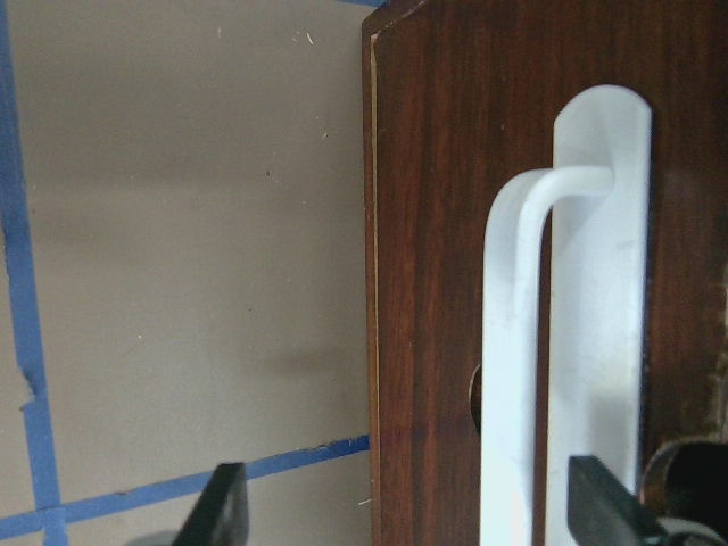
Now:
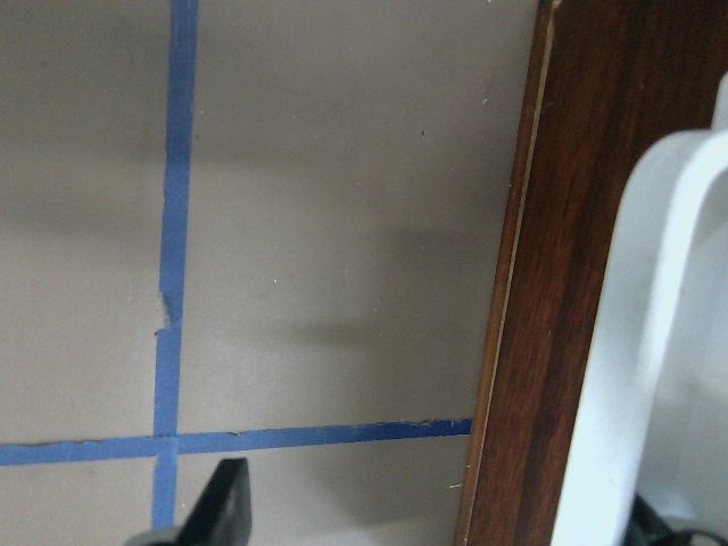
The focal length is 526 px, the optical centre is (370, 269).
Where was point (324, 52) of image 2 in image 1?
[152, 112]
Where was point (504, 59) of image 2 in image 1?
[337, 93]
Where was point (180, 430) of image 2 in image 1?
[64, 499]
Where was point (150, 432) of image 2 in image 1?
[32, 507]
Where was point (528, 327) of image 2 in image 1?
[395, 340]
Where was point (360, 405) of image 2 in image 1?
[251, 442]
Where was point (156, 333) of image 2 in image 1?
[21, 409]
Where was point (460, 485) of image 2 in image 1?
[368, 500]
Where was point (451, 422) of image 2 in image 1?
[348, 441]
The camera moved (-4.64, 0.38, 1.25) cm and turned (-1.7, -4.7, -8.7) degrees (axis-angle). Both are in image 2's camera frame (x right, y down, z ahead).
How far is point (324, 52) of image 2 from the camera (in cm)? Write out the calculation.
In image 1: (152, 112)
Lens distortion: small
With the camera's turn undone = (152, 112) rotated by (1.7, 4.7, 8.7) degrees = (226, 72)
Shift in x = 226 − 324 = -98 px
Pixels from centre = 226 − 370 = -144 px
Depth = (focal length × move right − pixels from centre × move ahead) ÷ shift = (526 × (-4.64) − (-144) × 1.25) ÷ (-98) = (-2440.64 − (-180)) ÷ (-98) = -2260.64 ÷ (-98) = 23.1 cm
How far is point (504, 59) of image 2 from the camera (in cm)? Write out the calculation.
In image 1: (337, 93)
Lens distortion: small
With the camera's turn undone = (337, 93) rotated by (1.7, 4.7, 8.7) degrees = (408, 76)
Shift in x = 408 − 504 = -96 px
Pixels from centre = 408 − 370 = 38 px
Depth = (focal length × move right − pixels from centre × move ahead) ÷ shift = (526 × (-4.64) − 38 × 1.25) ÷ (-96) = (-2440.64 − 47.5) ÷ (-96) = -2488.14 ÷ (-96) = 25.9 cm
